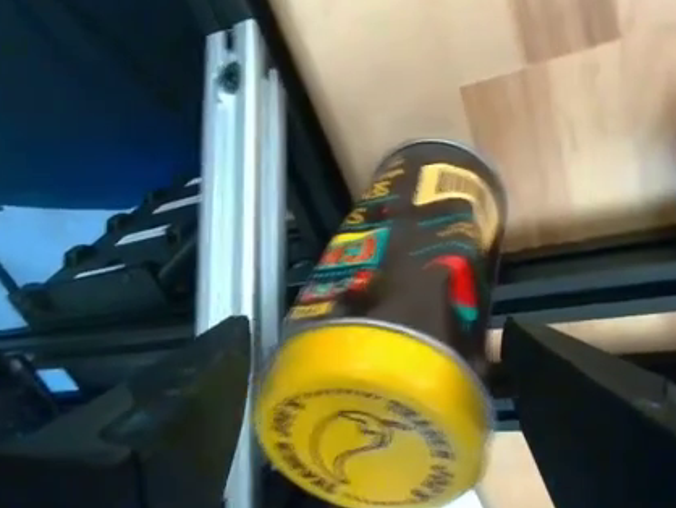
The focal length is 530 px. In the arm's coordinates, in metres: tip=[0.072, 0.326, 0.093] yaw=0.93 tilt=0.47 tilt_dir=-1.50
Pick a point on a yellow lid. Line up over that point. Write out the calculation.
Yellow lid: at (372, 410)
Spot straight below the gripper: (389, 338)
Error right in the picture ≈ 0.002 m
Error up in the picture ≈ 0.000 m
Picture right, in the arm's axes = (cos(yaw), sin(yaw)) = (cos(0.93), sin(0.93)) = (0.598, 0.802)
Picture up, in the arm's axes = (-sin(yaw), cos(yaw)) = (-0.802, 0.598)
Move = error right × picture right + error up × picture up = 0.002 × (0.598, 0.802) + 0.000 × (-0.802, 0.598) = (0.001, 0.002) m
Target = tip + move = (0.072, 0.326) + (0.001, 0.002) = (0.073, 0.328) m
Length of the move = √(0.001² + 0.002²) = 0.002 m
Lined up before the move (within 0.02 m)? 0.002 < 0.02, so yes
